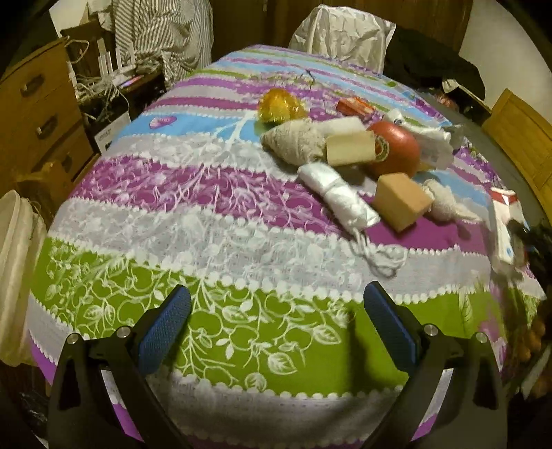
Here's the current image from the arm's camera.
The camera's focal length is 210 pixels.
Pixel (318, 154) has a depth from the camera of 7.5 in.
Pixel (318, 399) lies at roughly 3.4 in from the camera.
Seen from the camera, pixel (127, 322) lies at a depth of 3.6 in.
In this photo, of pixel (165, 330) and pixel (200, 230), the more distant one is pixel (200, 230).
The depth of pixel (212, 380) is 3.4 in.
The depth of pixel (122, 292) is 4.0 in.
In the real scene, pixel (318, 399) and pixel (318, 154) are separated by 7.7 in, point to point.
